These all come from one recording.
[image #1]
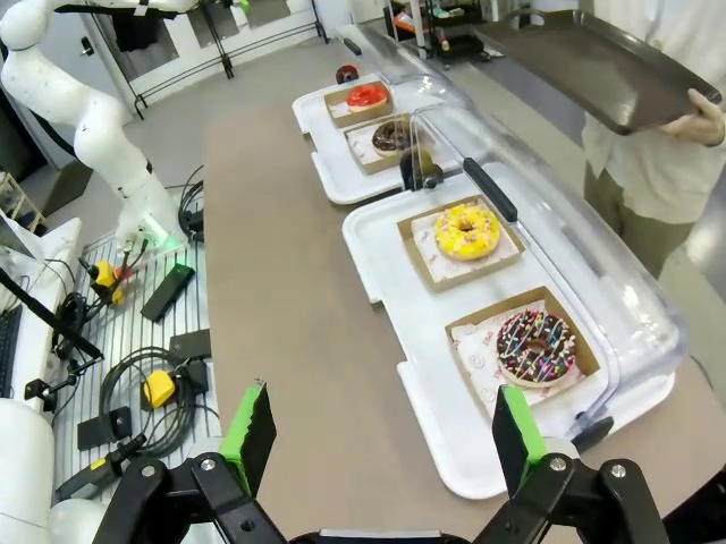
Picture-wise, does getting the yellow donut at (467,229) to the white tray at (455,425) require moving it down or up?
Down
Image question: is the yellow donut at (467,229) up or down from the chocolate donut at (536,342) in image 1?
Up
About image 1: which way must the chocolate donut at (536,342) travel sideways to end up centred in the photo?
Left
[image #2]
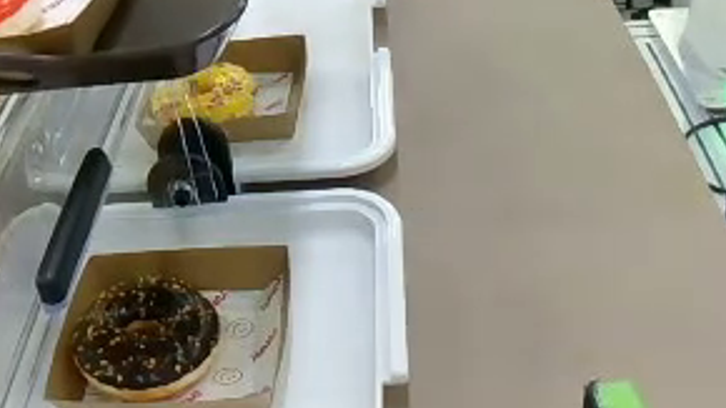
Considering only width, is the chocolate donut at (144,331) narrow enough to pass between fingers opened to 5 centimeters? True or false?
False
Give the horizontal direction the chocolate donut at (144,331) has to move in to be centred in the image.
Right
